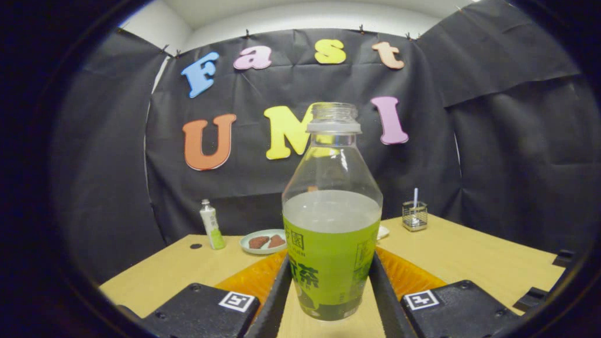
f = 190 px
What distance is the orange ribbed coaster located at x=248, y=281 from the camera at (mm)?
93
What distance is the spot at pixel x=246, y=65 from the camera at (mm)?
891
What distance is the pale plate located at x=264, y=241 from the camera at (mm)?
628
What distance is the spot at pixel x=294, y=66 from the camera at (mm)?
886
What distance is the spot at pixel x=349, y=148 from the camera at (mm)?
106
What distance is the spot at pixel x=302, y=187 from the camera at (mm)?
104
